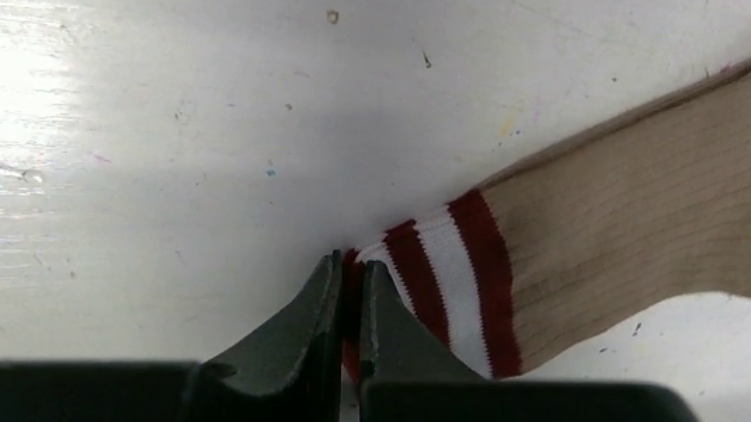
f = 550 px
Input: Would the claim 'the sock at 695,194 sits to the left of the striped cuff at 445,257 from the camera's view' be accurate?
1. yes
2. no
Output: 2
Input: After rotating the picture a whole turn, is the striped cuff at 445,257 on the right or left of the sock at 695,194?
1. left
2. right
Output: 1
